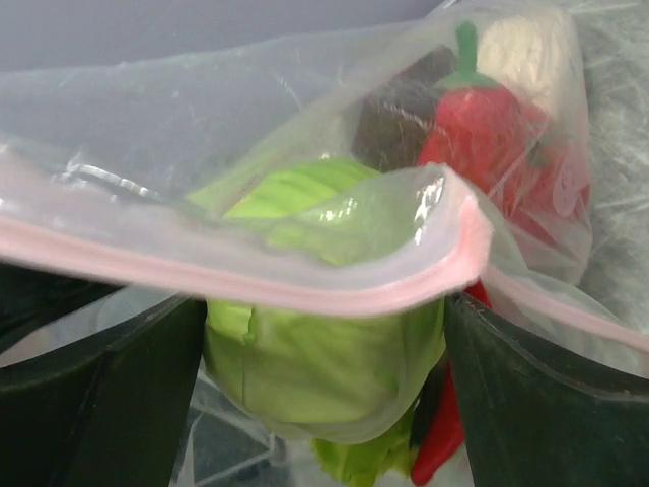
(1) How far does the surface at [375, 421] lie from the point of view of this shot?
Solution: Approx. 12.5 centimetres.
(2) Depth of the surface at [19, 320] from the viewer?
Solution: Approx. 8.8 centimetres.
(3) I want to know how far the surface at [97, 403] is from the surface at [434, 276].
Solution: Approx. 7.4 centimetres.
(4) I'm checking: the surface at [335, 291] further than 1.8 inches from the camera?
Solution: Yes.
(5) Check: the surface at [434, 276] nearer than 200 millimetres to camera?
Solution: Yes.
